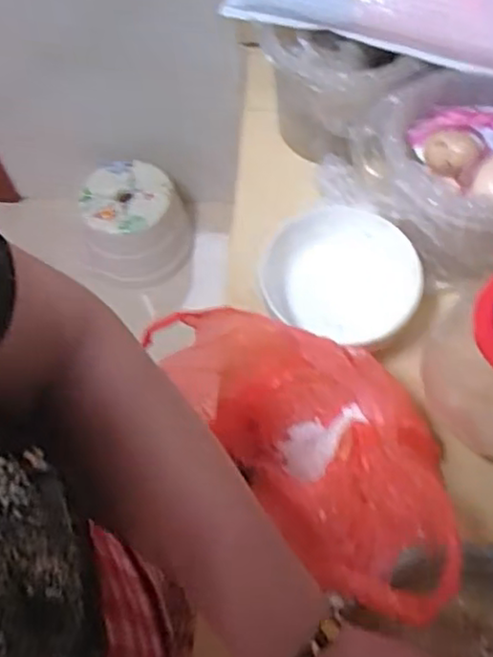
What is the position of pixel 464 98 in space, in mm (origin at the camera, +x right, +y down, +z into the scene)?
(221, -233, 643)

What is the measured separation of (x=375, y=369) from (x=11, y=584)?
0.351 meters

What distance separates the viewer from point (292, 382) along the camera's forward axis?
0.613m

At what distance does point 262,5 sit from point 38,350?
465 mm

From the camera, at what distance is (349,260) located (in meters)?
0.674

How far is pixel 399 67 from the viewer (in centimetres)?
64.1

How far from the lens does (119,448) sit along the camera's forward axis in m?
0.376

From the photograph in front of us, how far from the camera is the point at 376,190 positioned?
1.955ft

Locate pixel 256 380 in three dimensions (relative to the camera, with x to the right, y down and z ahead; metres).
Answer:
(0.011, 0.042, 0.616)

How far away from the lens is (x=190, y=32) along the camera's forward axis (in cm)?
123.5

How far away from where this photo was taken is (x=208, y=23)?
1208 mm

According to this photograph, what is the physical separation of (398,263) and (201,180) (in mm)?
1026

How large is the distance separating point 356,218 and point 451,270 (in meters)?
0.105

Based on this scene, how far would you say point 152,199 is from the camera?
1503mm

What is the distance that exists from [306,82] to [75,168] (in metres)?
0.946

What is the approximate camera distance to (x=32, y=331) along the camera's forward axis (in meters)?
0.353

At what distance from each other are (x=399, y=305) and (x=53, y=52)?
0.967 m

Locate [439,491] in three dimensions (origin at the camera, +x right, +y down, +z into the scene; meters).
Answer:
(0.132, 0.107, 0.465)
